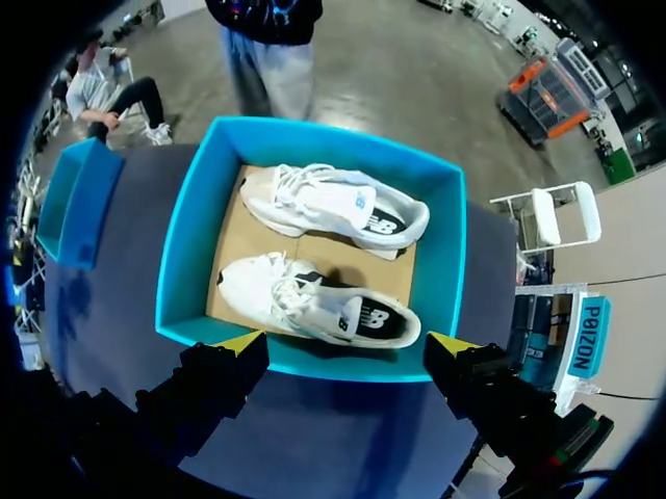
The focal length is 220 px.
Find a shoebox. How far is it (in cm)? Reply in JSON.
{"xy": [429, 283], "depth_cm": 32.4}
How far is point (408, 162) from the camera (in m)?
0.293
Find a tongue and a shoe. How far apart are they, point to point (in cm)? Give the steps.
Tongue: pixel (348, 202), depth: about 28.0 cm
Shoe: pixel (278, 291), depth: about 25.8 cm
Difference across the image: about 14.3 cm
Depth difference = 28.0 - 25.8 = 2.2 cm
Distance = sqrt(difference across the image^2 + depth difference^2) = sqrt(14.3^2 + 2.2^2) = 14.5 cm
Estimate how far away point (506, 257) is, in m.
0.442
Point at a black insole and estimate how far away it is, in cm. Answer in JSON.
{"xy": [382, 224], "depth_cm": 34.1}
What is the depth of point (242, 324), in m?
0.325
